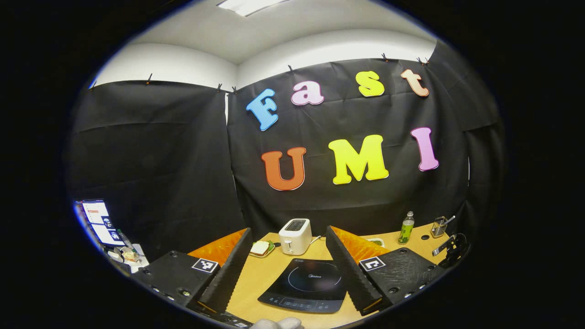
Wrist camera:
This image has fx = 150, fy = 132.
1. Please report the distance between the lens and the spot at <295, 123>. Measure in cm. A rough figure will do. Don't use digits.
Eighty-eight centimetres.
2. Estimate the camera's range to the spot at <227, 140>. Measure in cm. A rough figure will do. Don't use digits.
One hundred one centimetres.
3. Has the spot at <272, 78> got more than 200 centimetres of space between it and the camera?
No.
4. Estimate the real-world distance between the spot at <210, 142> and the spot at <305, 183>. Measure in cm. A rough figure will do. Don't use digits.
Seventy-two centimetres.
5. Quick check: how far is the spot at <386, 92> from the spot at <295, 123> in cm? A rough figure will do. Don't use digits.
Sixty-six centimetres.
